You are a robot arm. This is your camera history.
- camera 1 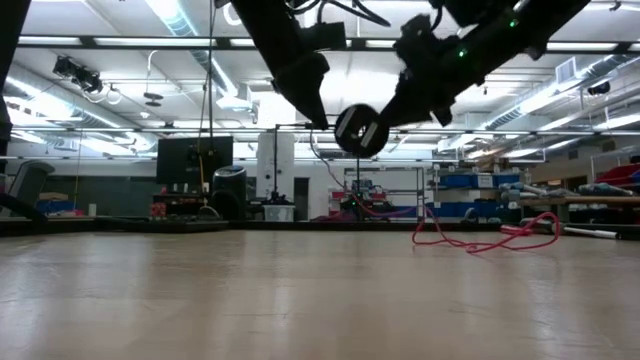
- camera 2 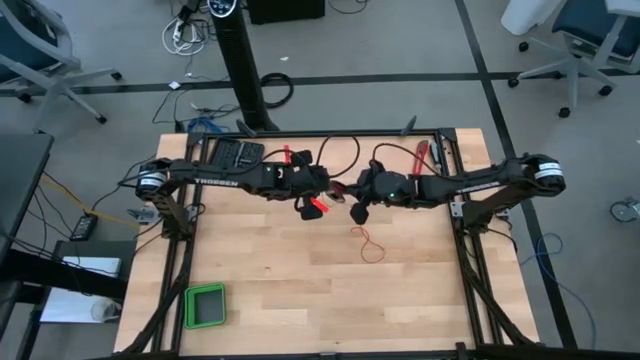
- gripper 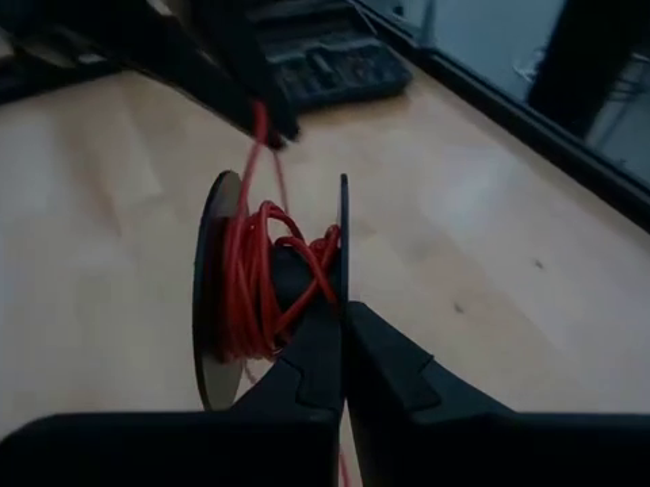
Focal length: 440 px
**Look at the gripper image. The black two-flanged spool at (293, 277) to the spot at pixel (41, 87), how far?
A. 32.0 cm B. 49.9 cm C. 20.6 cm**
B

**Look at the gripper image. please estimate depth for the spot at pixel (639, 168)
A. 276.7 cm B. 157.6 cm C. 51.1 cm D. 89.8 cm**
B

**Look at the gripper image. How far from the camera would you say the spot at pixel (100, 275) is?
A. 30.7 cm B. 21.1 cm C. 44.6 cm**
A

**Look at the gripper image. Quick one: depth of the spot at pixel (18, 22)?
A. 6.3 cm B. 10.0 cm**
B

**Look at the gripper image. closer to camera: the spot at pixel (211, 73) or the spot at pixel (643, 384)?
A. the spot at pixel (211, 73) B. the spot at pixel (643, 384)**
A

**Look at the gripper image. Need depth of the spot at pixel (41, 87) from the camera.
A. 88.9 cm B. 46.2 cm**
B

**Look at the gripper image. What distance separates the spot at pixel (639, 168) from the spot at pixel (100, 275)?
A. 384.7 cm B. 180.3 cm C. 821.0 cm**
B

